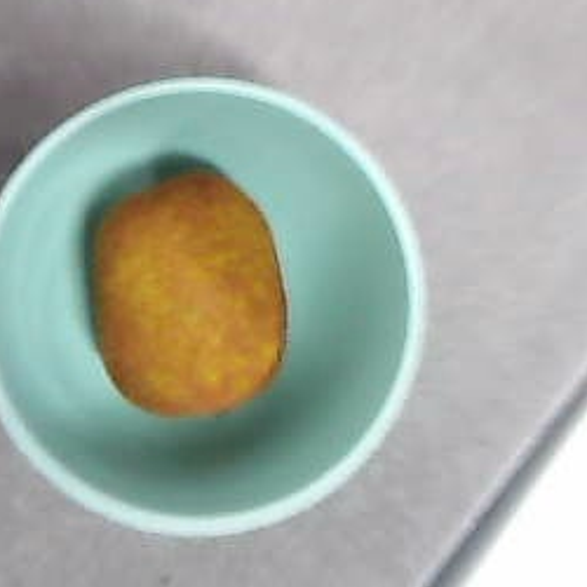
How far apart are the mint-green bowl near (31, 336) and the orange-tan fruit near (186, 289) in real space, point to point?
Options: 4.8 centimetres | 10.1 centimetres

4.8 centimetres

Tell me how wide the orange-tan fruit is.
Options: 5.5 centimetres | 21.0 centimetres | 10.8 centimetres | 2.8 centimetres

5.5 centimetres

